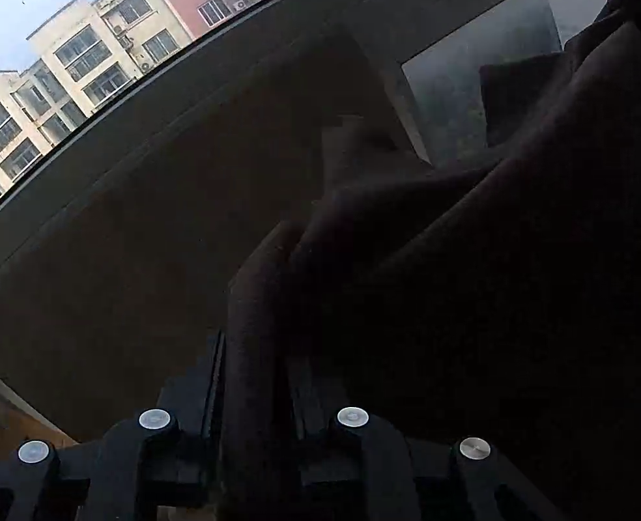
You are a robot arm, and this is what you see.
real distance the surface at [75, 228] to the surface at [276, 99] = 21.3 cm
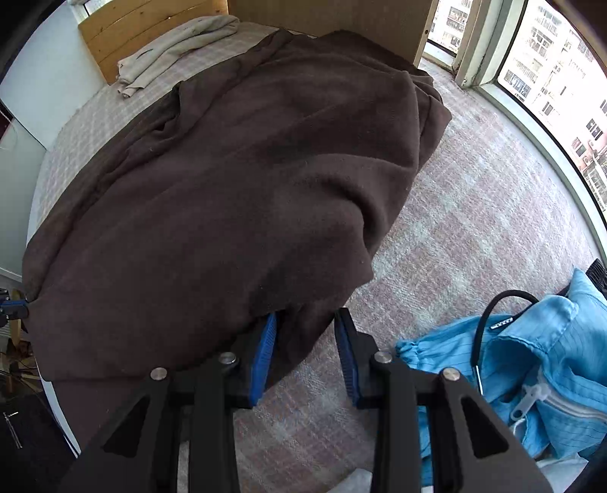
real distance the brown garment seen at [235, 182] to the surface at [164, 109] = 14.8 cm
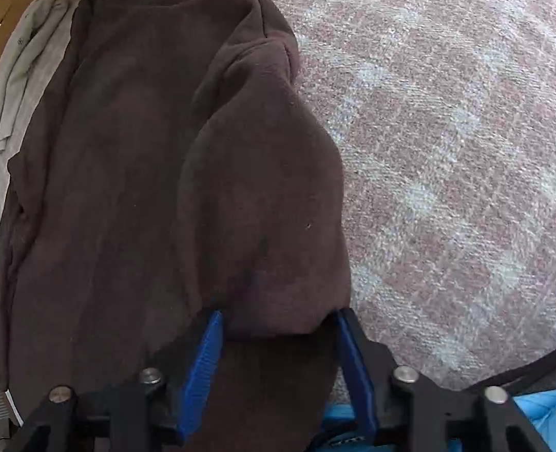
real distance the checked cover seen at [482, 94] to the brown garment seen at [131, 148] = 18.8 cm
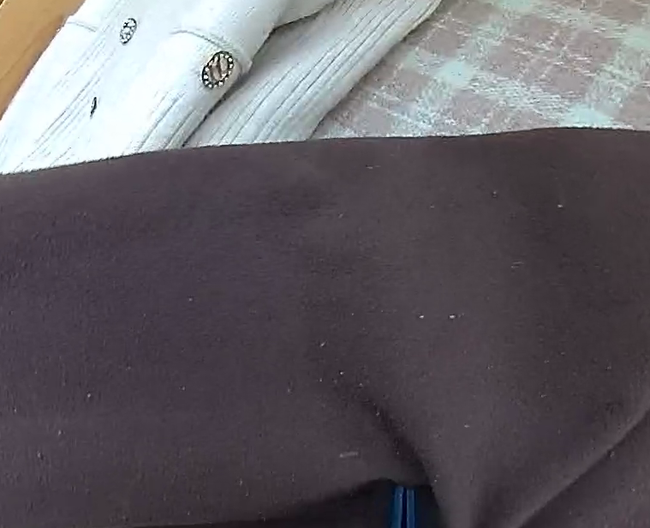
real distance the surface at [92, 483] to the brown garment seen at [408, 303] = 8.0 cm
